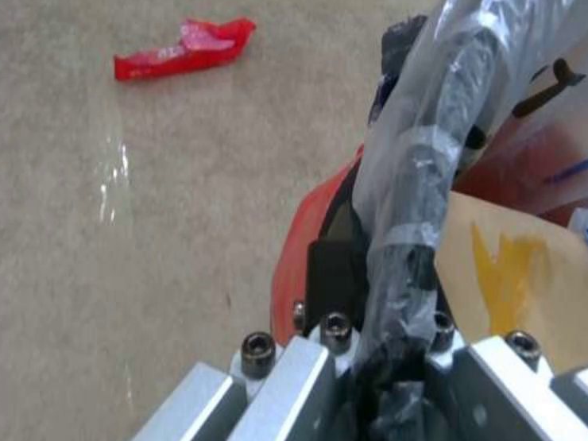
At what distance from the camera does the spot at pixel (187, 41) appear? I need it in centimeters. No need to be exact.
63 cm
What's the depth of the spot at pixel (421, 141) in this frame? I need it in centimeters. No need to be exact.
10 cm
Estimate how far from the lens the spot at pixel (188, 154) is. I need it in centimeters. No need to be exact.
58 cm
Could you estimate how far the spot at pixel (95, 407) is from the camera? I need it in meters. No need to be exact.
0.43 m
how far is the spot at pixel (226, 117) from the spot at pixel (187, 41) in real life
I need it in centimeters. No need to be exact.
11 cm
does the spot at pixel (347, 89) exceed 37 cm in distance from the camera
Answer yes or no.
yes
